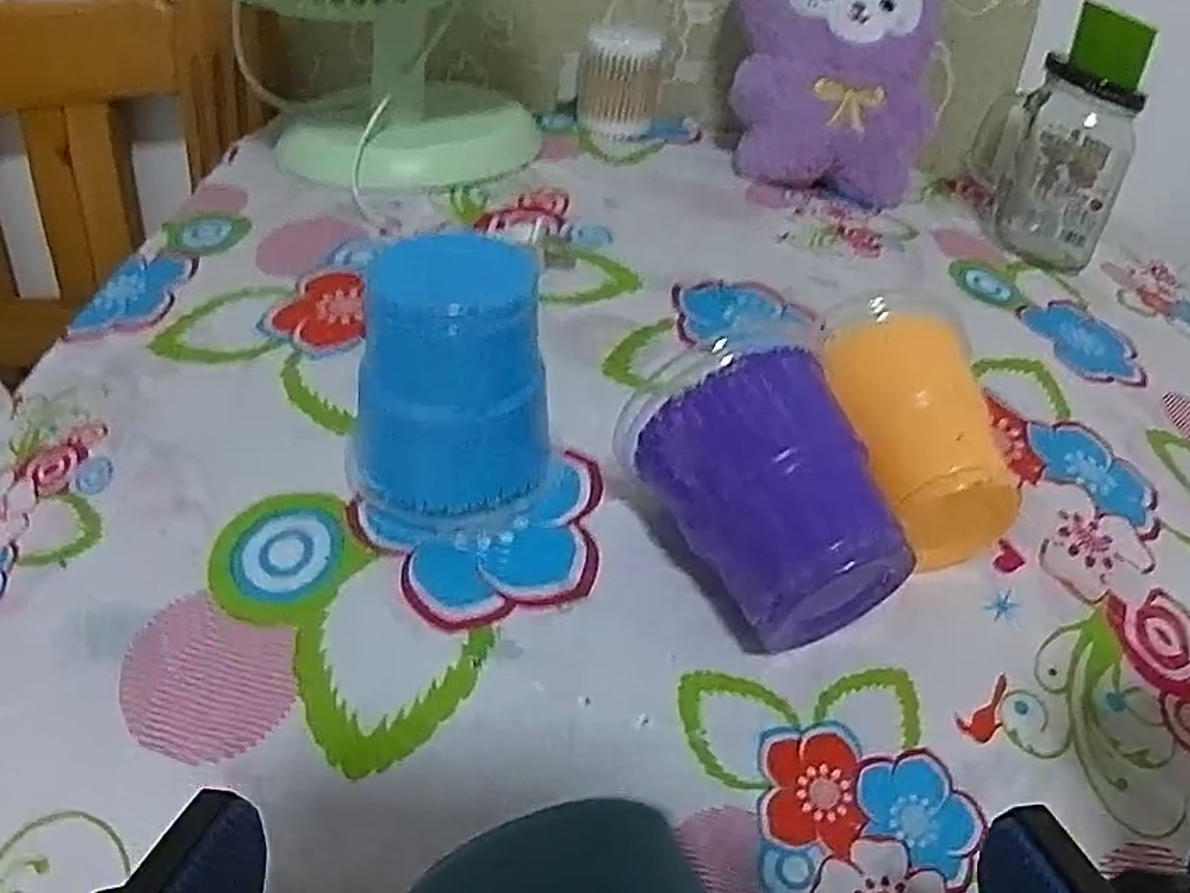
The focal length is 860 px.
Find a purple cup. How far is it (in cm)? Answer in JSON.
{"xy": [770, 504], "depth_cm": 23.9}
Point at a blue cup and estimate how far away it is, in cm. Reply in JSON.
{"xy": [452, 395], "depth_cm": 25.2}
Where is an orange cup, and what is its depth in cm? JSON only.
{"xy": [914, 437], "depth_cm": 26.8}
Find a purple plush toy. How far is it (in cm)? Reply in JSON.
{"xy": [839, 49], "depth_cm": 46.6}
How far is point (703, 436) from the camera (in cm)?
24.7
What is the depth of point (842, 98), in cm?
48.1
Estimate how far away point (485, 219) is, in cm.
45.0
